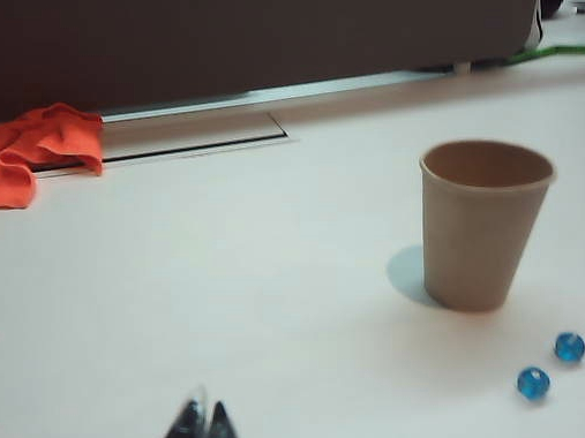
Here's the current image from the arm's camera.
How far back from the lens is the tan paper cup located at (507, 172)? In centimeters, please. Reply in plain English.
The tan paper cup located at (507, 172) appears at a camera distance of 34.2 cm.
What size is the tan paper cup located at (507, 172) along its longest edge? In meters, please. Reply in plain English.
At full length, the tan paper cup located at (507, 172) measures close to 0.109 m.
